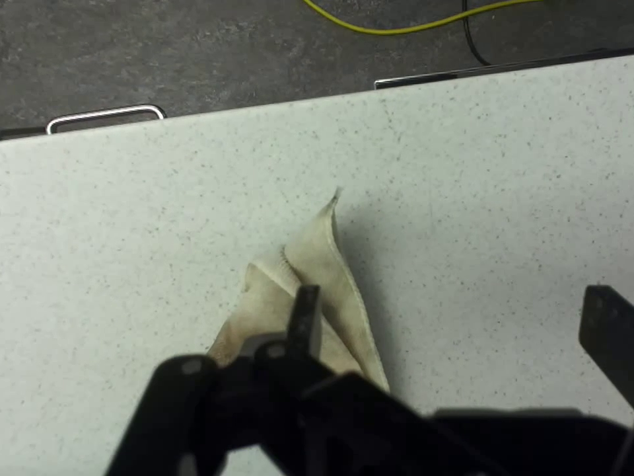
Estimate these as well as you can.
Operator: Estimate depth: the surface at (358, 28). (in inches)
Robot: 44.8 inches
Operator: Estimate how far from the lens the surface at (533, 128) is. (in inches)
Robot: 11.9 inches
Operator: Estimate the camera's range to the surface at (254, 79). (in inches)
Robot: 47.1 inches
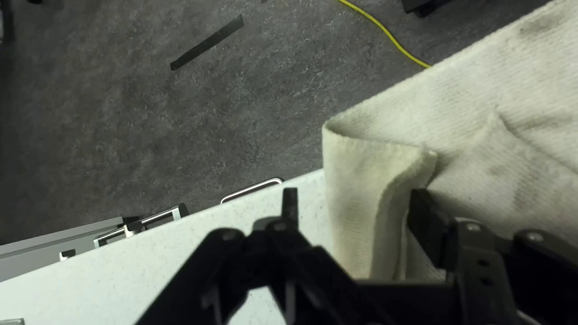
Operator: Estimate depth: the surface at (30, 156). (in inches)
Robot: 102.7 inches
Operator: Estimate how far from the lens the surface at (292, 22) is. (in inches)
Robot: 48.4 inches
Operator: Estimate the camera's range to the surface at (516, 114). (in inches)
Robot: 5.3 inches
